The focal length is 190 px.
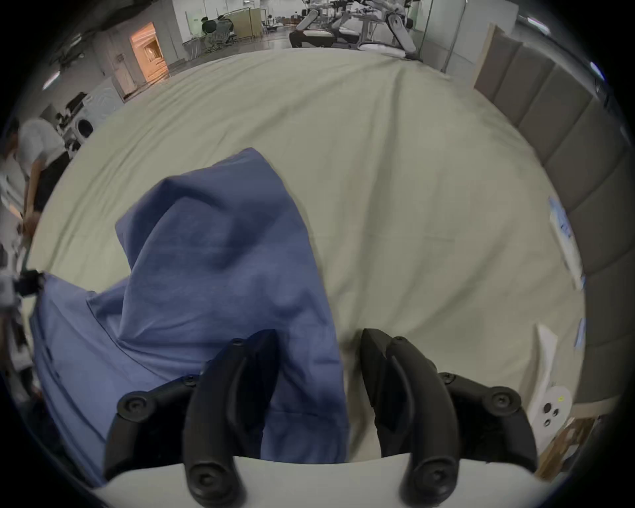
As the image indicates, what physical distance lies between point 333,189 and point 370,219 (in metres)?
0.031

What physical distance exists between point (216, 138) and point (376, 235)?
0.535 feet

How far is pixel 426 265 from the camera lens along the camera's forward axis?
0.103m

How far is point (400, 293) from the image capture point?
96mm

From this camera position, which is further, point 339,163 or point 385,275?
point 339,163

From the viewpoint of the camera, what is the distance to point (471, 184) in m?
0.133

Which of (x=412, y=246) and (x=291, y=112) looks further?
(x=291, y=112)

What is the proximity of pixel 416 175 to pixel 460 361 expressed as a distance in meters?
0.141

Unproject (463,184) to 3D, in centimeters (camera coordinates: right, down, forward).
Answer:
(13.5, -6.4, 13.2)

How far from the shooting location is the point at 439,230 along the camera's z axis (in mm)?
112

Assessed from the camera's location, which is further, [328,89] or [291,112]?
[328,89]

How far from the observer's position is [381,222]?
11.1cm

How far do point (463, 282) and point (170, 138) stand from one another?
0.305 m

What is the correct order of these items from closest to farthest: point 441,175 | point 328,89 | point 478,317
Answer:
point 478,317 < point 441,175 < point 328,89

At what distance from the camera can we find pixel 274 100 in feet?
0.541

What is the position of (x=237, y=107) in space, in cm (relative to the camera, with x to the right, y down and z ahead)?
(-9.2, -16.8, 16.0)

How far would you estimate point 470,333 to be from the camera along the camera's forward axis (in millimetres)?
89

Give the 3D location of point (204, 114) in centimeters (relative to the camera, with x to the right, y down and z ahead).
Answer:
(-13.6, -16.9, 15.8)

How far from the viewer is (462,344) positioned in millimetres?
88

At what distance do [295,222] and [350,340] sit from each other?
0.270 feet

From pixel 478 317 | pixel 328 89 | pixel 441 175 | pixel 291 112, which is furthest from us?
pixel 328 89

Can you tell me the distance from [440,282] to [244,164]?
0.161 metres

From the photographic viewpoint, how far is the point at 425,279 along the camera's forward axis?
9.9 cm
